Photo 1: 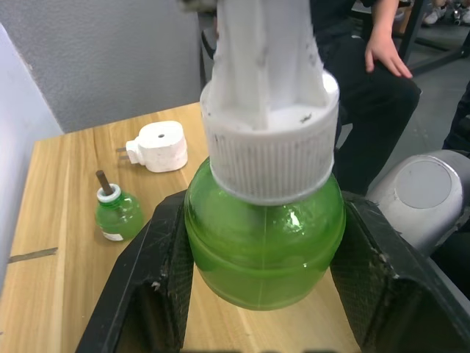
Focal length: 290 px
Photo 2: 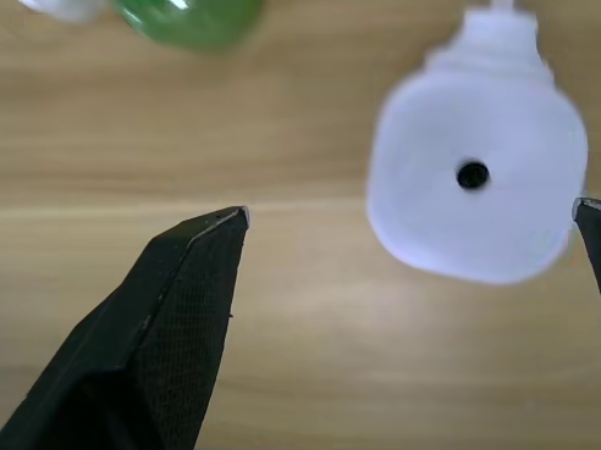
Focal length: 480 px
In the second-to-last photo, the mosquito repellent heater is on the left.
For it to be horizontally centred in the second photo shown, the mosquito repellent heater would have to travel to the left.
